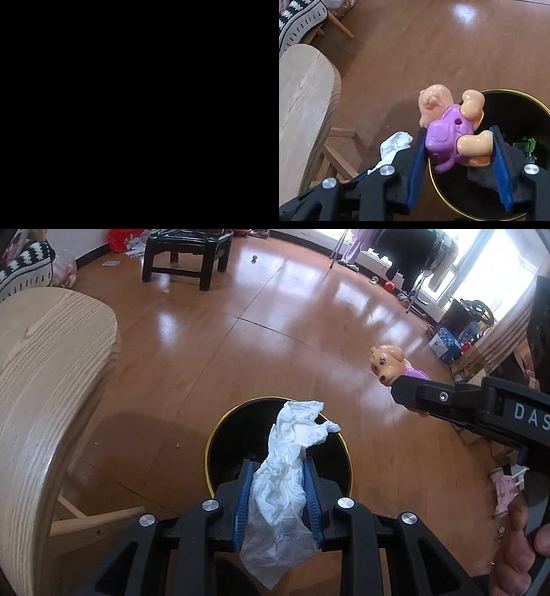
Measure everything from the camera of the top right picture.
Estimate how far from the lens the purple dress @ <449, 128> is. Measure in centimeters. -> I'd estimate 11.5 cm.
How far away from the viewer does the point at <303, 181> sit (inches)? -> 10.0 in, roughly.
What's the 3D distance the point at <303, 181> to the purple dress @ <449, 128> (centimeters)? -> It's about 25.8 cm.
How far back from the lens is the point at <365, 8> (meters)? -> It's 1.354 m away.
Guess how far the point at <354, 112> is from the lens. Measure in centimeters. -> Depth: 93.1 cm.
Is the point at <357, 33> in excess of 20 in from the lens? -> yes
